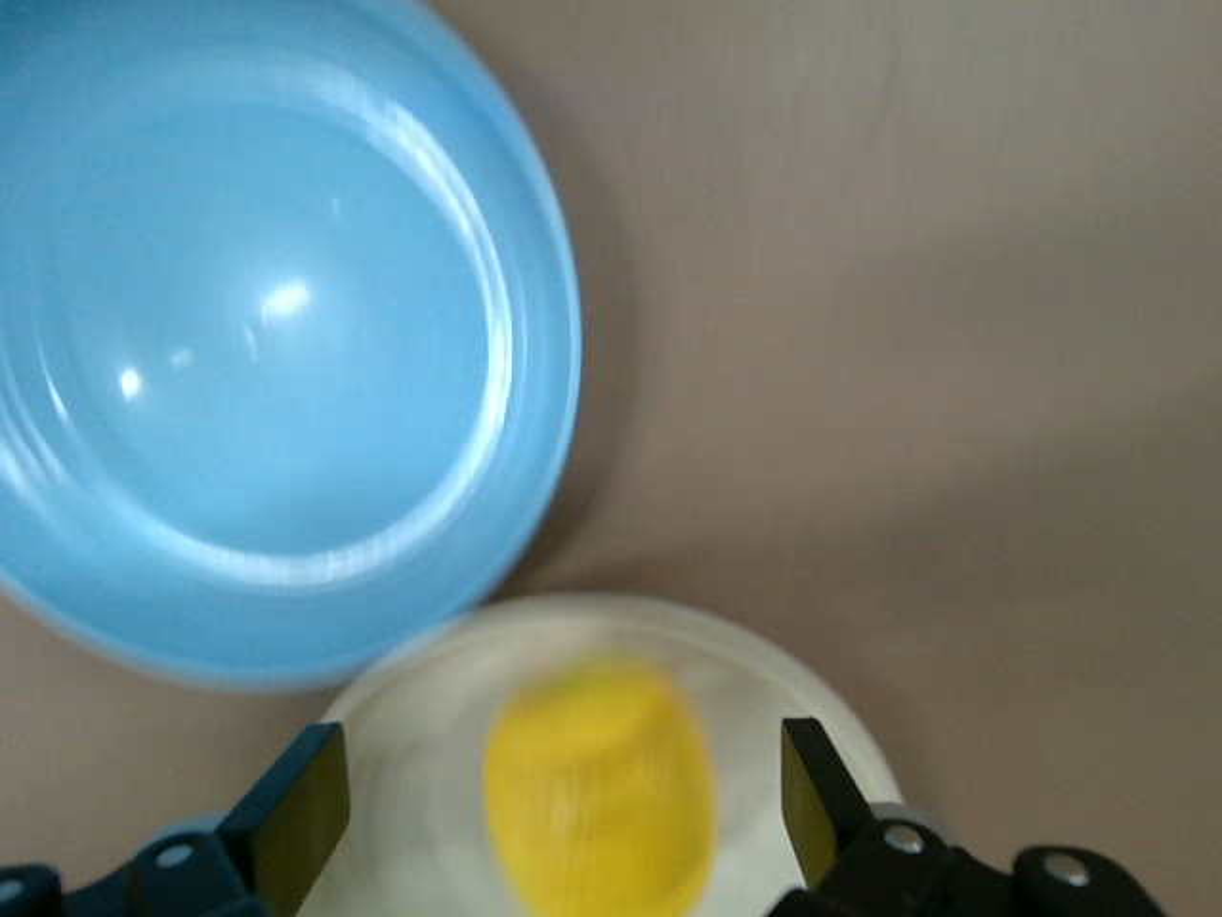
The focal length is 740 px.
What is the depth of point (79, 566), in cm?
21.7
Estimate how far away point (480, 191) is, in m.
0.193
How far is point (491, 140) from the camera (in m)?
0.188
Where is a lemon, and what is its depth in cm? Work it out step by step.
Location: (598, 788)
Opposite edges: (484, 786), (715, 786)
Size in pixels = 715 - 484 = 231 px
True size ≈ 6.4 cm
Distance = focal length · true size / size in pixels = 740 · 6.4 / 231 = 20.5 cm
